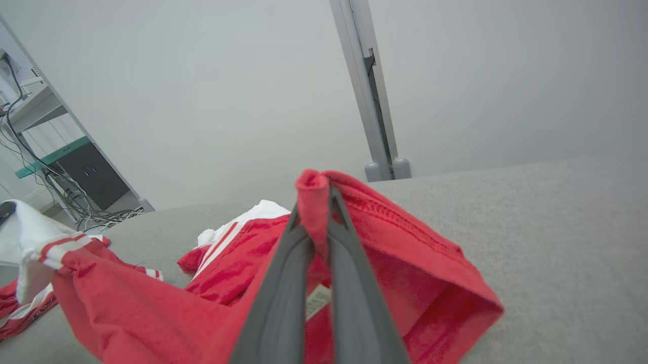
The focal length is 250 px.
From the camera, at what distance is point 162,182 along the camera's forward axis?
0.913 metres

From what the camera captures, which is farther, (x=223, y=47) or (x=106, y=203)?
(x=106, y=203)

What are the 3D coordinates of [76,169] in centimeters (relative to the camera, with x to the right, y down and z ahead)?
(-165.7, -7.1, 161.0)

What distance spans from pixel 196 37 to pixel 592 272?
0.741 m

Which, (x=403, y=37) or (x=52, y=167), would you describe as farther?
(x=52, y=167)

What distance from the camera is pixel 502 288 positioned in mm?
171

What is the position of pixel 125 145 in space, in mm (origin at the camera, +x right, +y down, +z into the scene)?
(-690, -119, 852)

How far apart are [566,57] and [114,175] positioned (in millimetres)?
2484

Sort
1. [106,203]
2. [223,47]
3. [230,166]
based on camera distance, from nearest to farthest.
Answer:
[223,47] → [230,166] → [106,203]

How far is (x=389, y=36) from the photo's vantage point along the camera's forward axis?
467 millimetres

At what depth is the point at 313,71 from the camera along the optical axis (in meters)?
0.539

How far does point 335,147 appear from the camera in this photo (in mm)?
632

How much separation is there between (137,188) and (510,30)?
123.9 centimetres

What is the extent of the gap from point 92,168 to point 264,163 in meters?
1.761

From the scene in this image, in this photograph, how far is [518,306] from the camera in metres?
0.158

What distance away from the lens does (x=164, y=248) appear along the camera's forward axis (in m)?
0.367

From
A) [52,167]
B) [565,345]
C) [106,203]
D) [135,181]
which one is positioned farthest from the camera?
[106,203]

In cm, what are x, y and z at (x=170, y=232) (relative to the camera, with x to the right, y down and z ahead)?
(-25.4, 8.9, 41.2)

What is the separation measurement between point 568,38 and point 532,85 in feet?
0.282

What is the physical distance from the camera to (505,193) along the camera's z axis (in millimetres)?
253

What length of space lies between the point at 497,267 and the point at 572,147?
19.59 inches

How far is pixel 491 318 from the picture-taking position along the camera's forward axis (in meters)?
0.149

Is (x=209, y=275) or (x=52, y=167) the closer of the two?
(x=209, y=275)
